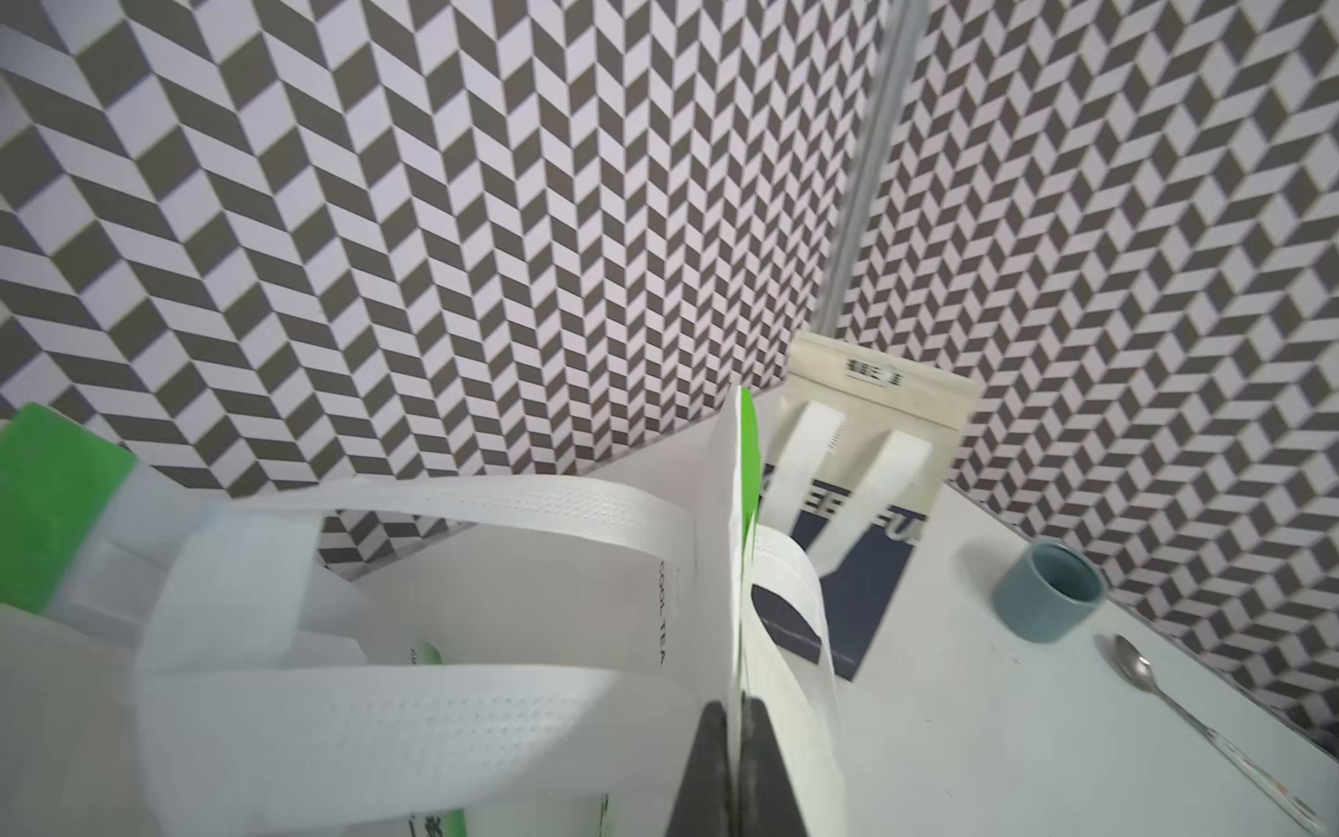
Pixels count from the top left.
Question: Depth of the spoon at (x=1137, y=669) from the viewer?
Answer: 17.7 inches.

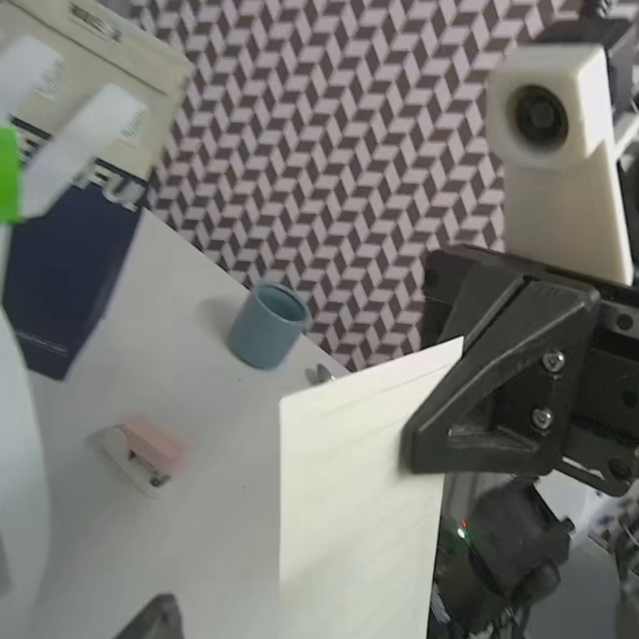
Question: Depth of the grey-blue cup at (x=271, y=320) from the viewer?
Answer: 24.0 inches.

